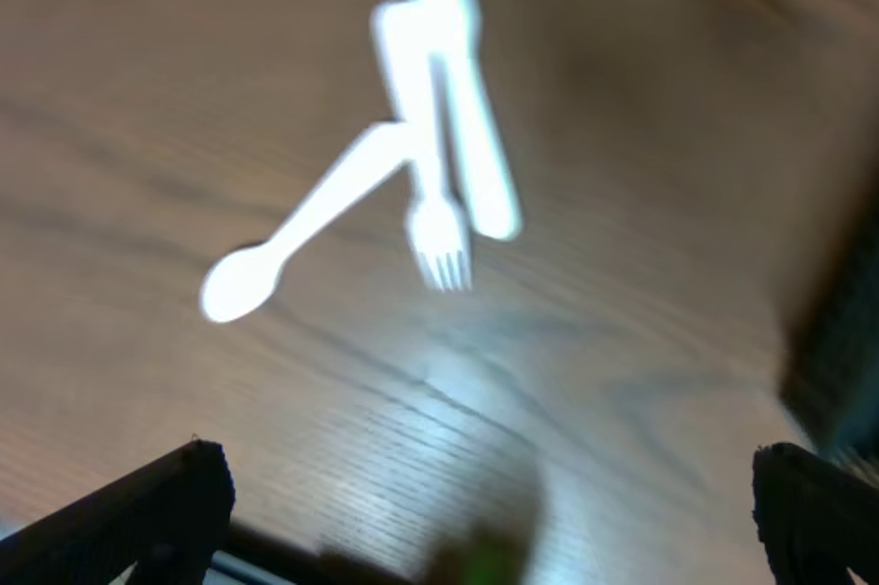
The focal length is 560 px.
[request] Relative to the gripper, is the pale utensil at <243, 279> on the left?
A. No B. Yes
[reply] B
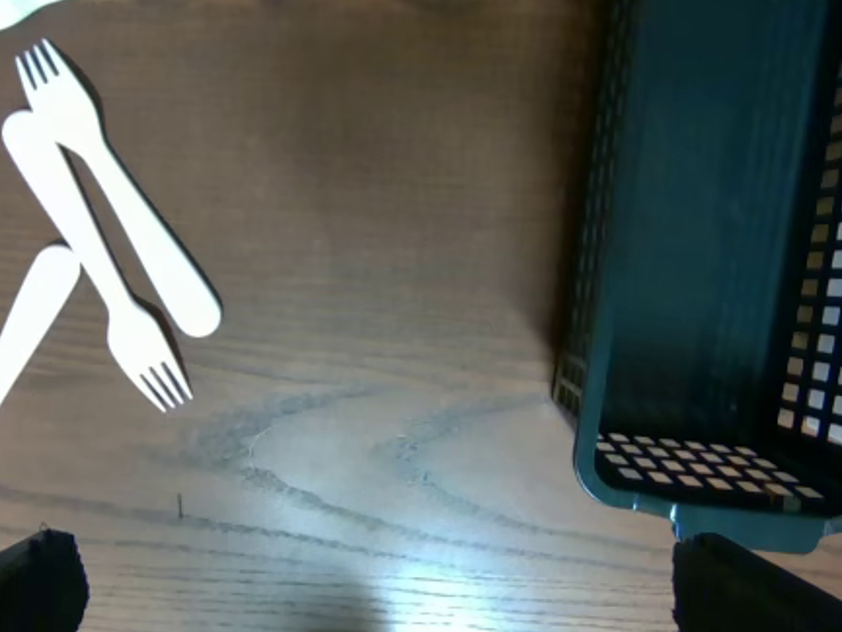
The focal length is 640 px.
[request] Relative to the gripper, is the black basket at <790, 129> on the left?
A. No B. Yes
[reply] A
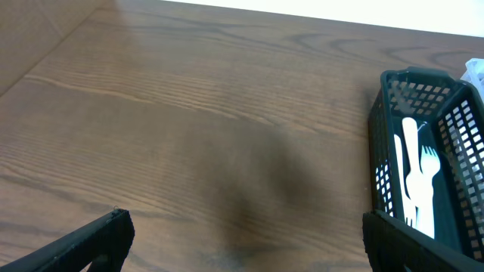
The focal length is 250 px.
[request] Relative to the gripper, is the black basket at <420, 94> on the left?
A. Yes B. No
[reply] B
